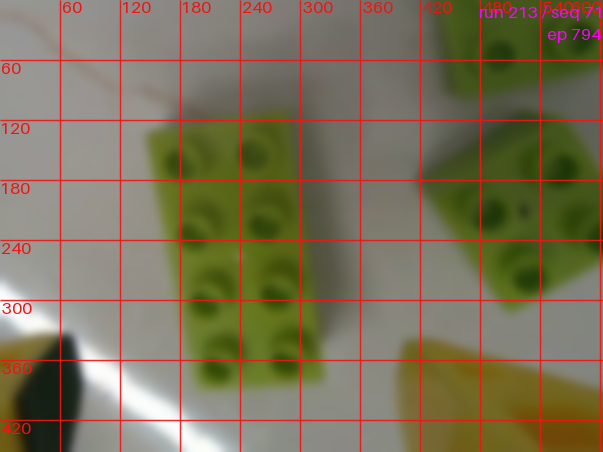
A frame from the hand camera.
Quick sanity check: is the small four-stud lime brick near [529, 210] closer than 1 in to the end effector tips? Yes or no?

No.

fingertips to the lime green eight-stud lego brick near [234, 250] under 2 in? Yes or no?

Yes.

